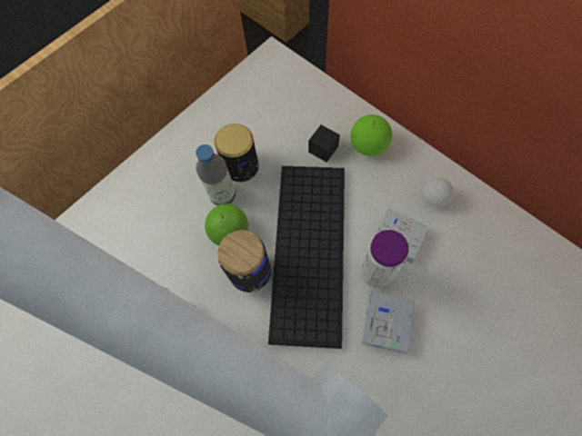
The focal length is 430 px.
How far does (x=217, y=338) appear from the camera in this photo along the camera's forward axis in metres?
0.27

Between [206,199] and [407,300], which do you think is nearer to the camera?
[407,300]

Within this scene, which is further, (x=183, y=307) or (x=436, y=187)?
(x=436, y=187)

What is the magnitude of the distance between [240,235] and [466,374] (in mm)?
454

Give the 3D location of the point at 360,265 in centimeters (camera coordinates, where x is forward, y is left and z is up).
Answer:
(79.9, -12.9, -8.9)

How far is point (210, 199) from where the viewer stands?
0.86m

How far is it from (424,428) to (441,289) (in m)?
0.24

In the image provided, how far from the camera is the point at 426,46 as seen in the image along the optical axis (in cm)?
103.8

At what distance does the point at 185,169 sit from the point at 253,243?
300 mm

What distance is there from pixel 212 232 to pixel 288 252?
149 mm

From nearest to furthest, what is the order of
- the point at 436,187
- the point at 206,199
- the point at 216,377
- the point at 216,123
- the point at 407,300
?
the point at 216,377 < the point at 407,300 < the point at 436,187 < the point at 206,199 < the point at 216,123

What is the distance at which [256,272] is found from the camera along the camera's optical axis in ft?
2.32

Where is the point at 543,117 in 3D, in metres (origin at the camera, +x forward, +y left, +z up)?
(0.948, -0.555, 0.221)

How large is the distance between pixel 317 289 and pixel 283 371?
0.50 meters

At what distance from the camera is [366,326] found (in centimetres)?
74.7

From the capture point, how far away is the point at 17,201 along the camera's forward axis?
231 mm

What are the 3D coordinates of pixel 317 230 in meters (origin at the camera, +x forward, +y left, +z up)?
(0.834, -0.052, -0.024)

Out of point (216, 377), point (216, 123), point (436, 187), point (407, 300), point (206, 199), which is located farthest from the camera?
point (216, 123)

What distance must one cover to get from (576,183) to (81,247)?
43.81 inches

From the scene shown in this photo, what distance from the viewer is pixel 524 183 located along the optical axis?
1.14 meters

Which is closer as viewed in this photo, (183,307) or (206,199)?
(183,307)

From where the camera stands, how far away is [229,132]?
81.2 cm

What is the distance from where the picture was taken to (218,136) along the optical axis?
0.81 metres
